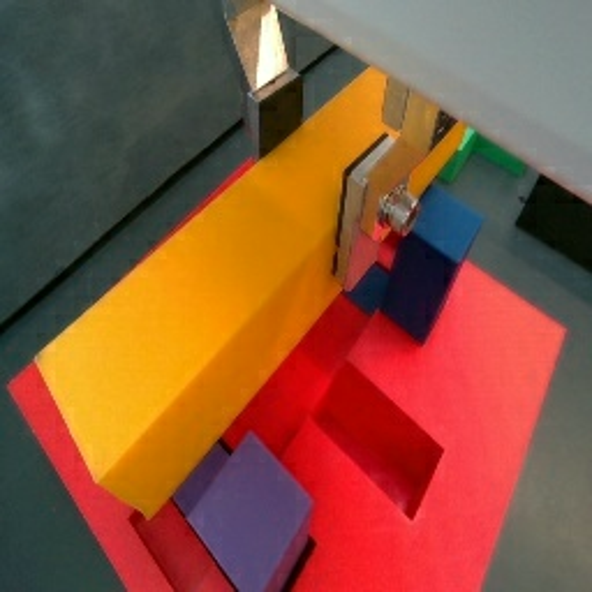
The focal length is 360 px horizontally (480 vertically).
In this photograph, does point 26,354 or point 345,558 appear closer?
point 345,558

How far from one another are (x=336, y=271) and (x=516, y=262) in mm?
255

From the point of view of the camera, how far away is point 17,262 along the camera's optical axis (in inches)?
10.99

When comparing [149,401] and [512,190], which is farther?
[512,190]

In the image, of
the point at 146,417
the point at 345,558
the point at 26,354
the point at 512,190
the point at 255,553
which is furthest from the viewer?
the point at 512,190

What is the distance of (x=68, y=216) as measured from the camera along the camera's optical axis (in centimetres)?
29.9

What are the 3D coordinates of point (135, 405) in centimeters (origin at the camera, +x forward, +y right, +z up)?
(9.1, -3.9, -2.0)

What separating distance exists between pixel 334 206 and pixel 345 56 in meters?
0.408

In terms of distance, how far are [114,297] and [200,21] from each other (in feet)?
1.095

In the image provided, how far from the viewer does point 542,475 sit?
0.753 feet

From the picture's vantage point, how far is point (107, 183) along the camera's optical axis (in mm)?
316

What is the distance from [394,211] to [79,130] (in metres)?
0.298

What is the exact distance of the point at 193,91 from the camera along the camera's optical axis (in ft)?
1.177

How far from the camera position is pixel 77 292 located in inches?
11.63

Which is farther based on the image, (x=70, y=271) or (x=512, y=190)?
(x=512, y=190)

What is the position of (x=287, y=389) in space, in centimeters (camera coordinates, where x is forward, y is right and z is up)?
(20.9, -0.1, -3.9)

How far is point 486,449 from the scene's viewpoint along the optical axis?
0.183m

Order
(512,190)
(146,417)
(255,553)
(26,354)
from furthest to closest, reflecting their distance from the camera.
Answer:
(512,190) → (26,354) → (255,553) → (146,417)

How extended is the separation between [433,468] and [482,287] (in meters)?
0.095

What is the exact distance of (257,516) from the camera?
0.119 m

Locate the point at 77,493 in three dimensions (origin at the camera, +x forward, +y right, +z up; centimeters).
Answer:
(17.2, -10.2, -7.0)

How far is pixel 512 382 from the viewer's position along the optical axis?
0.200 m

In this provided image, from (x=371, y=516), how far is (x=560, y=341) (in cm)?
14.2
